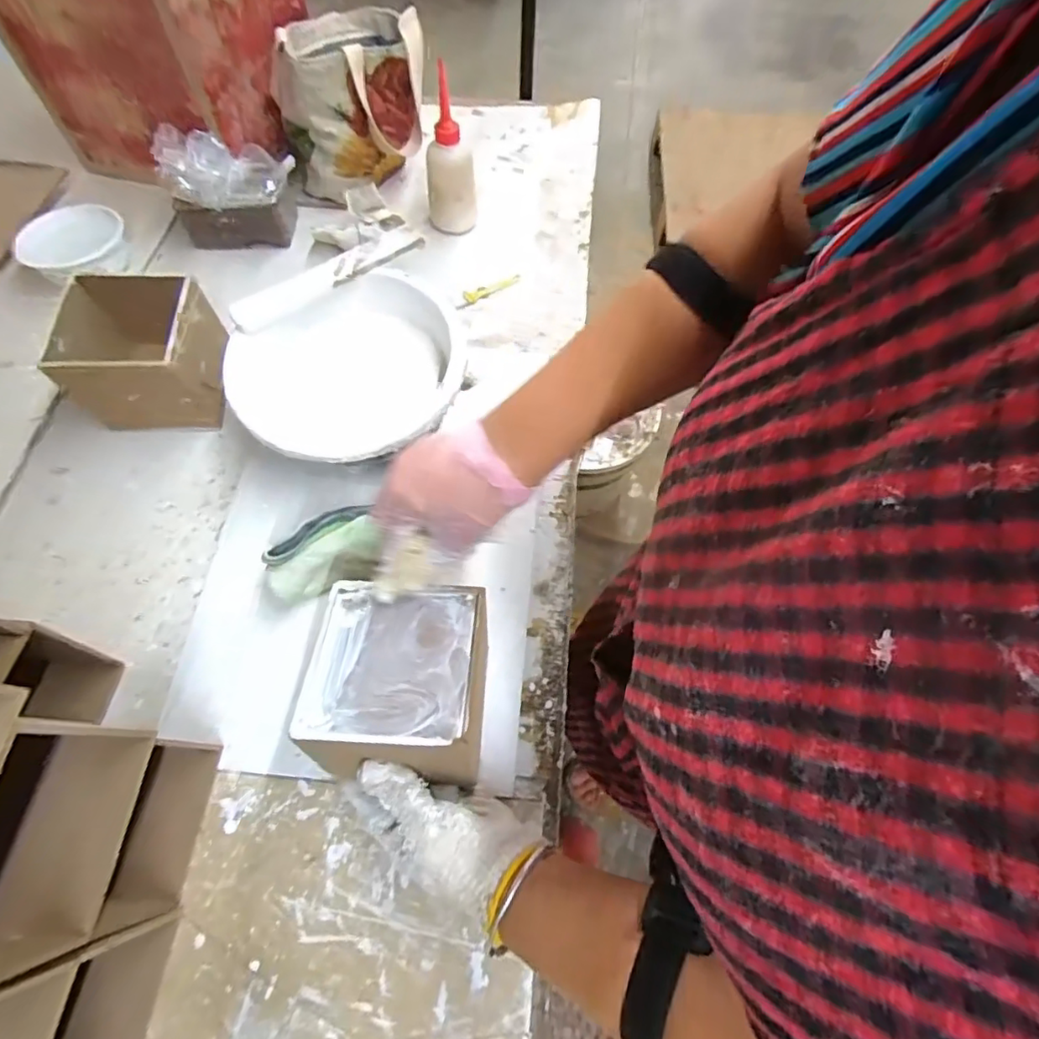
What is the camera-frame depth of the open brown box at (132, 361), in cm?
56.0
